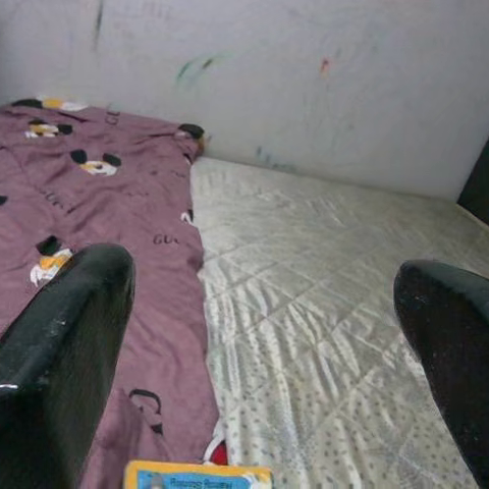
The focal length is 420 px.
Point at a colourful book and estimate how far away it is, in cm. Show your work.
Position in the image: (143, 474)
Edge pixels: (125, 474), (271, 474)
Apparent span = 271 - 125 = 146 px
Real span ~ 16.3 cm
Depth = focal length * real span / apparent span = 420 * 16.3 / 146 = 46.9 cm
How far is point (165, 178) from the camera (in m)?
1.15
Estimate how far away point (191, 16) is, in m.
1.28
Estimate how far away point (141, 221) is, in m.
0.90
